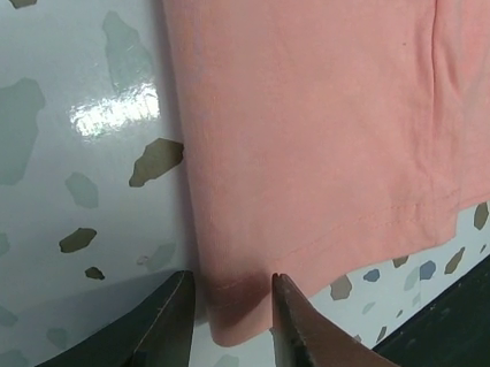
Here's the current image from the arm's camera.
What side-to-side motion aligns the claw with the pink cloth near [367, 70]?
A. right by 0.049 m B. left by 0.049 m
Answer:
A.
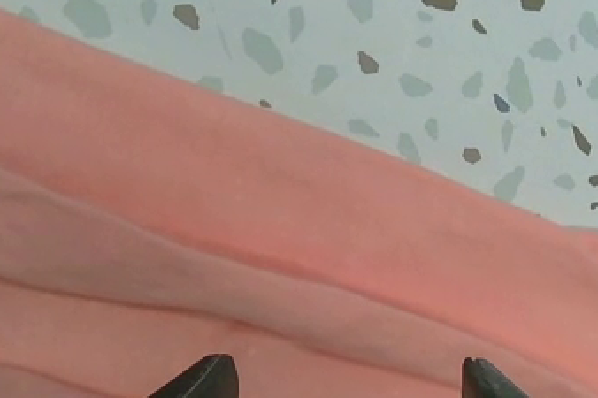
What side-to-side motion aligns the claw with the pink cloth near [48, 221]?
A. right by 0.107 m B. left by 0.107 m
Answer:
B.
